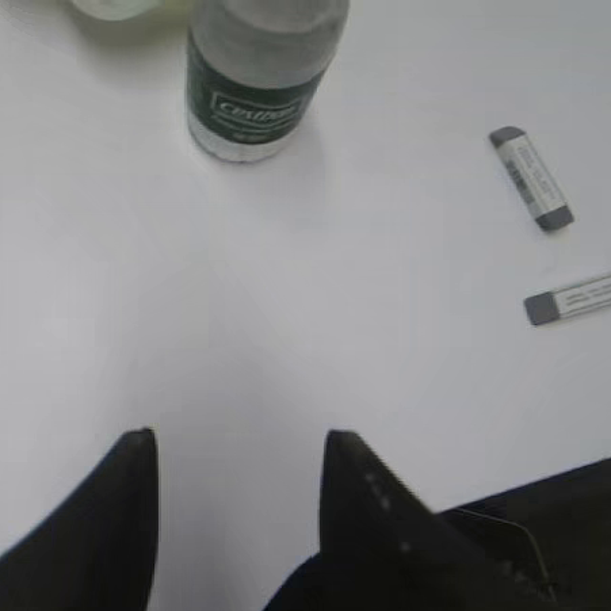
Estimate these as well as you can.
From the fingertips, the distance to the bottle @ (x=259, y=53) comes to 19.1 cm.
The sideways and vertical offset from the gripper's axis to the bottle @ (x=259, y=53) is 1.0 cm to the right and 6.9 cm up.
